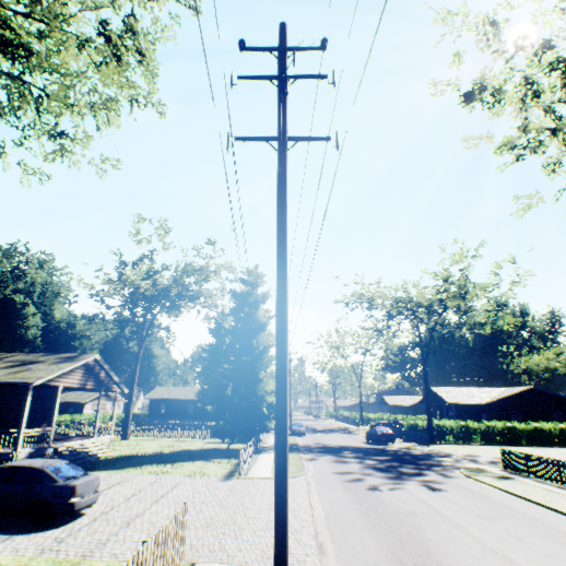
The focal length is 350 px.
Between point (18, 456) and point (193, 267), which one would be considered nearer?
point (18, 456)

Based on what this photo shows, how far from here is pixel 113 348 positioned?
7060 cm

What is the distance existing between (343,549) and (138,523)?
6117 millimetres

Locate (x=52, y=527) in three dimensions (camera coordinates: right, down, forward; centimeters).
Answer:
(-675, 717, 940)

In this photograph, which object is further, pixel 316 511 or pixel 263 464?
pixel 263 464

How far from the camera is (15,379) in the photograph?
17.3m

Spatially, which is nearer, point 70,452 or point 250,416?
point 70,452

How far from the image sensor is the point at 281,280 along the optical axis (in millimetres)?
6296

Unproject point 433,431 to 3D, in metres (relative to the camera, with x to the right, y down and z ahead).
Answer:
(16.01, 16.12, 38.04)

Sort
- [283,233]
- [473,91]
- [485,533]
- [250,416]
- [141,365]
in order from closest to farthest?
[283,233], [485,533], [473,91], [250,416], [141,365]

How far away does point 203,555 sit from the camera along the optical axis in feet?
26.3

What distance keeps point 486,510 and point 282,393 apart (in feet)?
40.7

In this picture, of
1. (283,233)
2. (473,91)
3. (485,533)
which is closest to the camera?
(283,233)

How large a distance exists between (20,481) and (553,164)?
22.2 metres

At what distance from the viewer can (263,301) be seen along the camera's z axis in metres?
32.0

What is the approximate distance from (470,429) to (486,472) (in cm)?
2188

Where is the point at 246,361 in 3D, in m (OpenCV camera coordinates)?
(-3.11, 6.50, 28.17)

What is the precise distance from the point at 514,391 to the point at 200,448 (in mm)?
40785

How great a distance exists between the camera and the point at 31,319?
45787 mm

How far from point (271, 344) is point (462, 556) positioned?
25.0 meters

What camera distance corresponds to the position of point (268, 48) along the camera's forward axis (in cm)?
851

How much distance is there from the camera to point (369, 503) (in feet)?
43.7

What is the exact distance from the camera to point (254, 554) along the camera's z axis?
8119 millimetres
